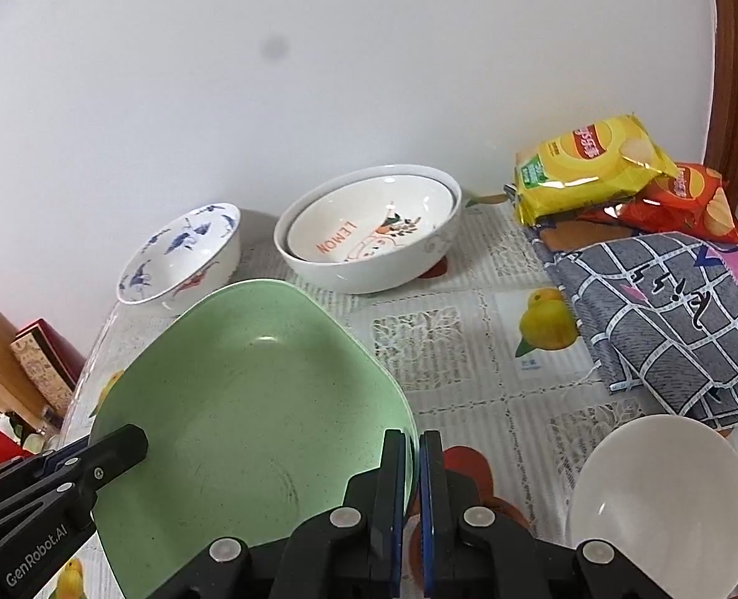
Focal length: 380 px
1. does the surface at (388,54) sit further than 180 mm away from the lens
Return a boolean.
True
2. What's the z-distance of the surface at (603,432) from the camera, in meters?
0.225 m
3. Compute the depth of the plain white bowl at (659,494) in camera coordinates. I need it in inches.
6.7 in
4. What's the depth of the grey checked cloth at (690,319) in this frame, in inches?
9.3 in
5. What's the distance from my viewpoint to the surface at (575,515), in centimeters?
15.5 cm
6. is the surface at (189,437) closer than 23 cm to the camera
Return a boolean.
True
